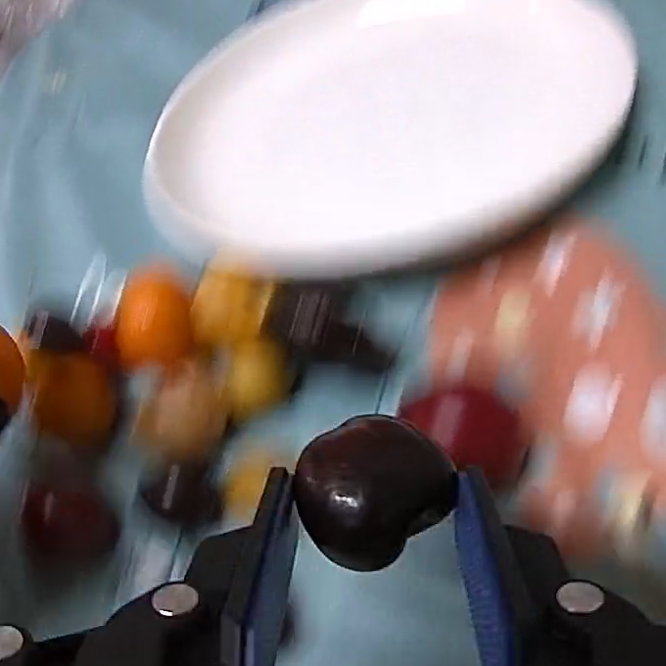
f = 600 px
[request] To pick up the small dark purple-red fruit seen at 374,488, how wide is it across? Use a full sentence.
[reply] Measured across, the small dark purple-red fruit seen at 374,488 comes to 3.3 cm.
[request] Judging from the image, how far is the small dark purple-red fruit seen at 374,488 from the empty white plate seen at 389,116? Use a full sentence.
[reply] The distance of the small dark purple-red fruit seen at 374,488 from the empty white plate seen at 389,116 is about 24.1 cm.
